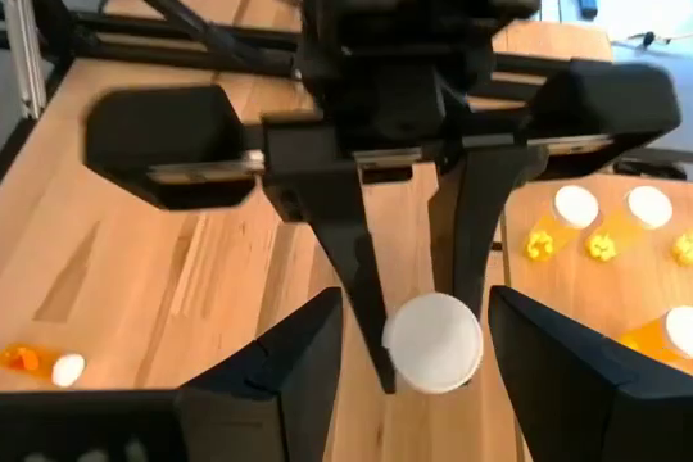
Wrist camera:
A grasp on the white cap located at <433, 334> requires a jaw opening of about 0.028 m.
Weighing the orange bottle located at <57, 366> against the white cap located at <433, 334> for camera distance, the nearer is the white cap.
